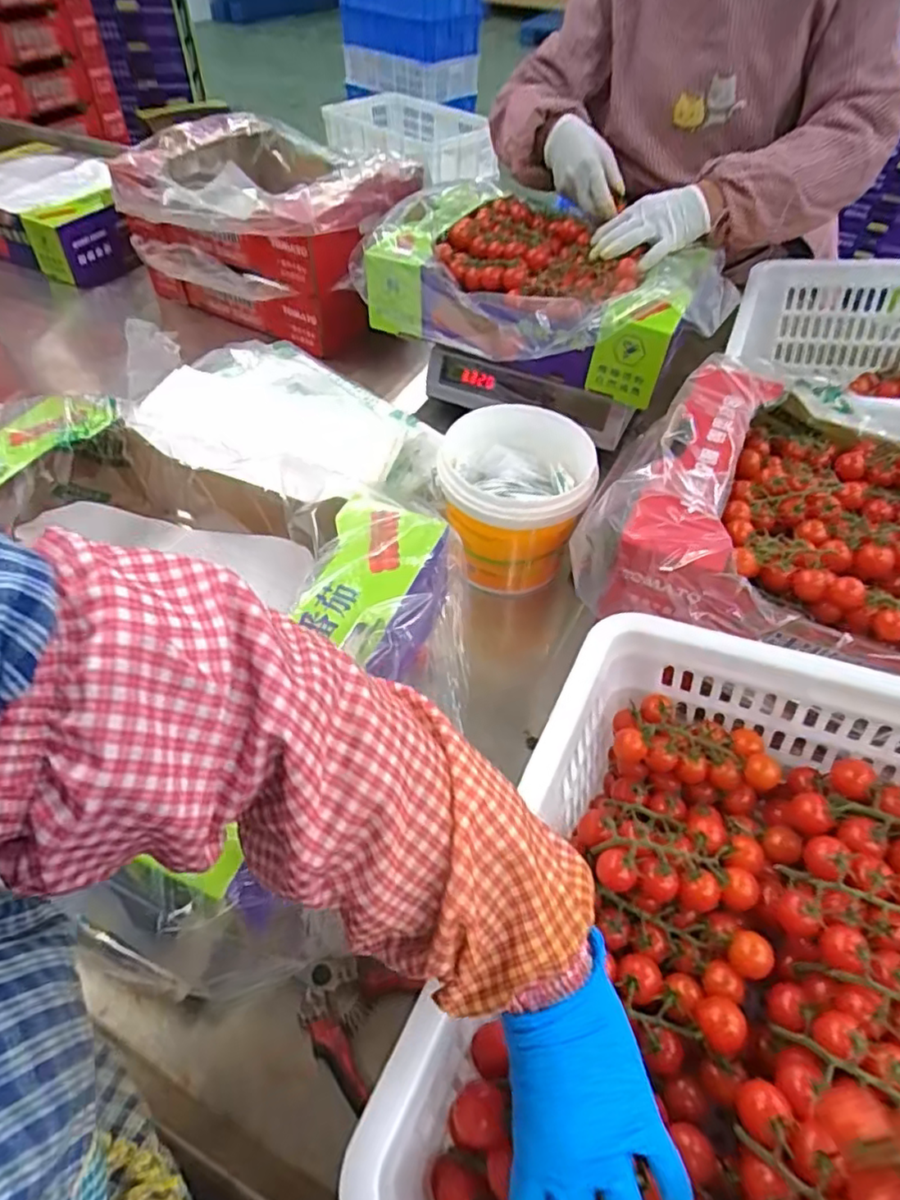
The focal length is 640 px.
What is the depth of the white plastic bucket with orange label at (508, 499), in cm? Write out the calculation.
Edges: (517, 404), (517, 595)
Actual size ~ 21.6 cm
Size in pixels = 595 - 404 = 191 px
Depth = focal length * actual size / size in pixels = 640 * 21.6 / 191 = 72.4 cm
